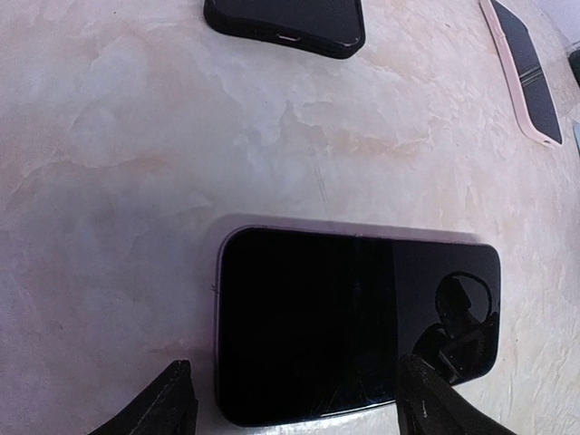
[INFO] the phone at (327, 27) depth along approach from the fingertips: 88 mm
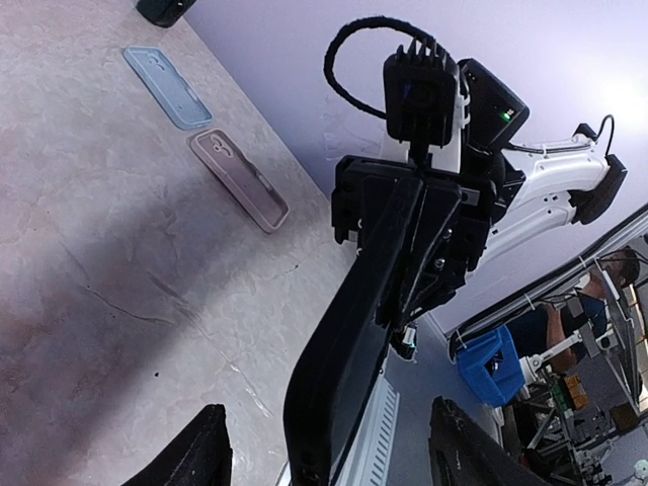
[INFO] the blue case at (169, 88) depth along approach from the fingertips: 390 mm
